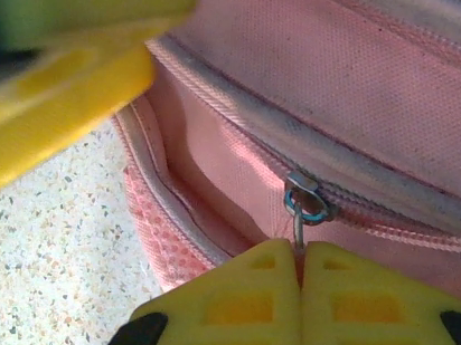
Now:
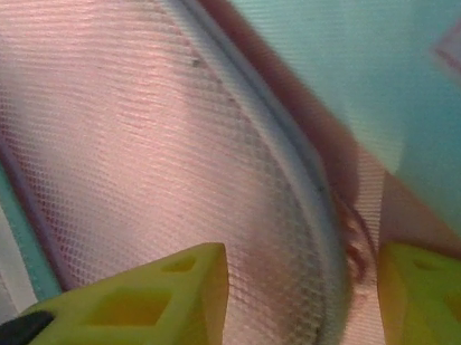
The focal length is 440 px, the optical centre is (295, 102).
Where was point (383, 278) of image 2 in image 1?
on the gripper
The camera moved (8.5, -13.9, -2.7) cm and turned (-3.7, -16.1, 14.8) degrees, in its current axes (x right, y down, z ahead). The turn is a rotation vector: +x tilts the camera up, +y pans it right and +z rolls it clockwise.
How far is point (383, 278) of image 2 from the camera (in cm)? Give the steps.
Same point in image 1: it moves with the camera, so can't triangulate
Depth ≈ 8.7 cm
